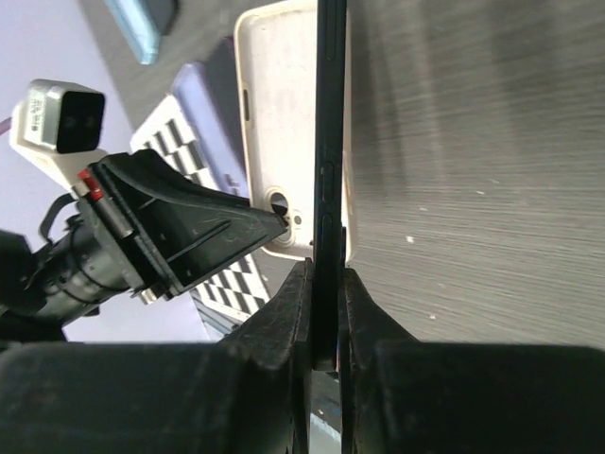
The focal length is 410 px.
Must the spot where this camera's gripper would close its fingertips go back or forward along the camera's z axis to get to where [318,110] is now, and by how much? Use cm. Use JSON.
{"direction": "back", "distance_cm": 4.0}

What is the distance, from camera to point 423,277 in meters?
0.281

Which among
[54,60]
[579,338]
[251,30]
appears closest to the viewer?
[579,338]

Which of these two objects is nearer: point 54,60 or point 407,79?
point 407,79

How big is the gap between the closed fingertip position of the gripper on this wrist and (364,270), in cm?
19.1

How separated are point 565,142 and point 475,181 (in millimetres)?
52

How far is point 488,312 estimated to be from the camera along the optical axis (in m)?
0.246

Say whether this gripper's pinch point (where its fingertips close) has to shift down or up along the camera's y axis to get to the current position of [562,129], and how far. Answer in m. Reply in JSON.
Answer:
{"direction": "up", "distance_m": 0.060}

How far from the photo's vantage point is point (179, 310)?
2.902ft

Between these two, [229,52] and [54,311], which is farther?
[229,52]

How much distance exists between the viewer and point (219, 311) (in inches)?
29.89

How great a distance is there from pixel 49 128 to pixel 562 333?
1.083ft

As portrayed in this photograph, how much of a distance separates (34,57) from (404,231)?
2.383 feet

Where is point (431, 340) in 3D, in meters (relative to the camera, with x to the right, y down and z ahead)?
(0.099, 0.086, 0.305)

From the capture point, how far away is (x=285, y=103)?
0.239 metres

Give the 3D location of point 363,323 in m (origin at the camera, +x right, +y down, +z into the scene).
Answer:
(0.014, 0.022, 0.090)

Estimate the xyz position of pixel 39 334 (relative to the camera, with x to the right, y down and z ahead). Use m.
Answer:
(-0.197, 0.081, 0.321)

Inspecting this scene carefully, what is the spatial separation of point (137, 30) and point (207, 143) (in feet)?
0.541

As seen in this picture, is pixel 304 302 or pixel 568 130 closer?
pixel 304 302

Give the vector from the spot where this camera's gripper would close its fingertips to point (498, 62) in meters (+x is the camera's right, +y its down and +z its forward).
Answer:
(0.081, -0.093, 0.031)

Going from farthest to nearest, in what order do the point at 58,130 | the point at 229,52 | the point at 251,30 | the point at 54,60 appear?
the point at 54,60, the point at 229,52, the point at 58,130, the point at 251,30

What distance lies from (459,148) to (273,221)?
123 millimetres

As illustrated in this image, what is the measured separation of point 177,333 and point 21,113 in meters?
0.683

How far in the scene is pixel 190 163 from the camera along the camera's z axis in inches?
21.80

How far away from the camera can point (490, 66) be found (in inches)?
7.24

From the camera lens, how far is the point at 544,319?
0.706 feet

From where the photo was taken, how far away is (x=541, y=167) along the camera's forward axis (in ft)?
0.602
